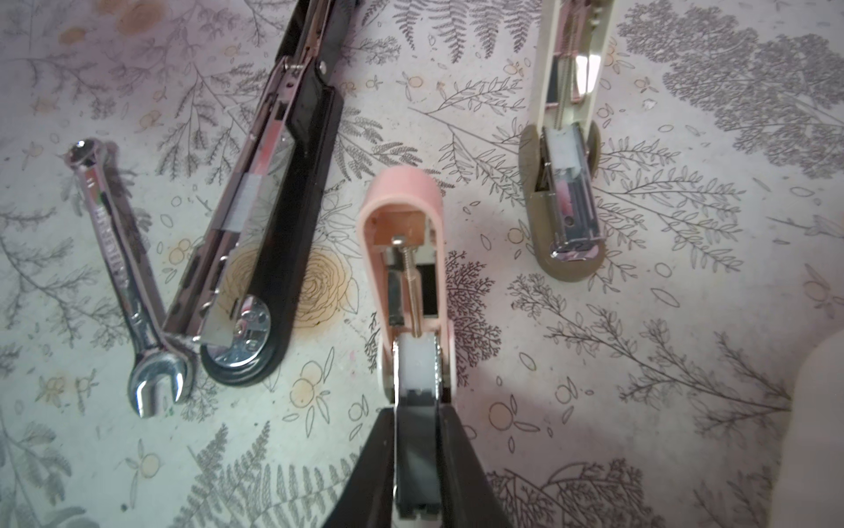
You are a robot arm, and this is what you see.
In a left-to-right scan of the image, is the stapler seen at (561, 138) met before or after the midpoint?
after
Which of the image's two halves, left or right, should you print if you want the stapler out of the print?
left
